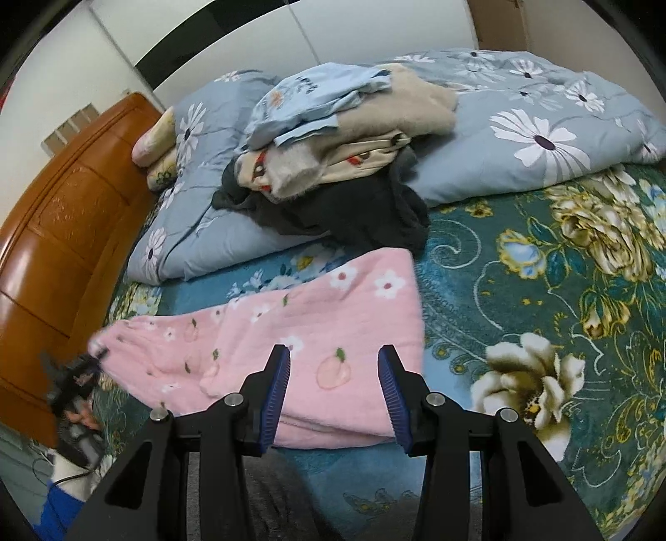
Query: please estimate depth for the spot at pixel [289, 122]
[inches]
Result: about 10.7 inches
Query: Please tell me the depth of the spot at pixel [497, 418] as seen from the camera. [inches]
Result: about 2.4 inches
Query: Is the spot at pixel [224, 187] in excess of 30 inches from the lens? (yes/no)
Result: no
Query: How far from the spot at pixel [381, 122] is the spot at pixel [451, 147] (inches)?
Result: about 5.8 inches
